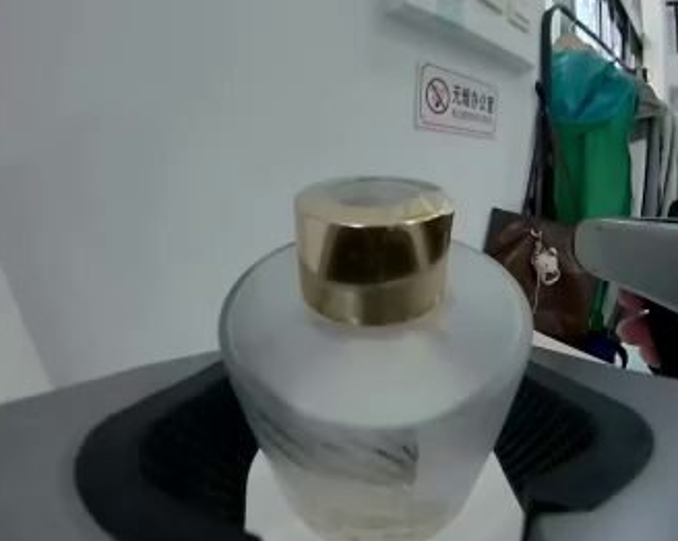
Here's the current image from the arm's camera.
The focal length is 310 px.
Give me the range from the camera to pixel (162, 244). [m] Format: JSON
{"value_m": 0.326}
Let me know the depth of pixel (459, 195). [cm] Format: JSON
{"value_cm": 57.6}
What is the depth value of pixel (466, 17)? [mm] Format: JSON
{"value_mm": 379}
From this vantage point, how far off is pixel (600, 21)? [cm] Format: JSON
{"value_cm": 130.5}
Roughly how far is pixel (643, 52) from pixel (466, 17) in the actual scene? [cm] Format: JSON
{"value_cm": 423.7}
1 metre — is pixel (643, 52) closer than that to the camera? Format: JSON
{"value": false}
